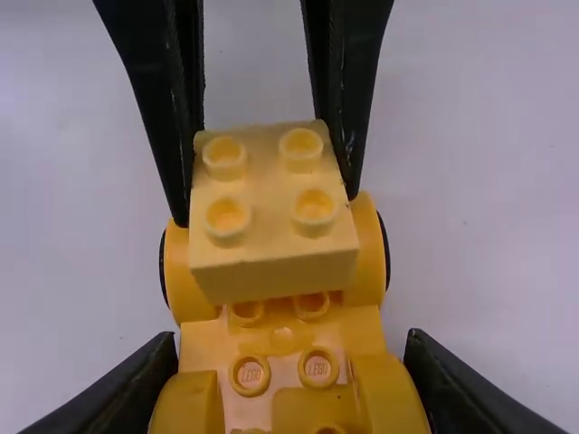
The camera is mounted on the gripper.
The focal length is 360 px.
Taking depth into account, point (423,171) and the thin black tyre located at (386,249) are 6 cm apart.
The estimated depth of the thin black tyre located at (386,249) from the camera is 10 cm.
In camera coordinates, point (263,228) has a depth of 7 cm.
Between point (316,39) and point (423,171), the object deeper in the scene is point (423,171).
